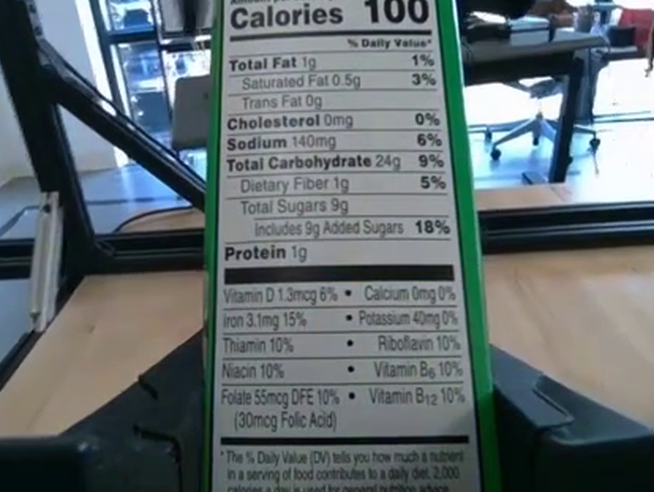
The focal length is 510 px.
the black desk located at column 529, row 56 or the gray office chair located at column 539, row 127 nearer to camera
The black desk

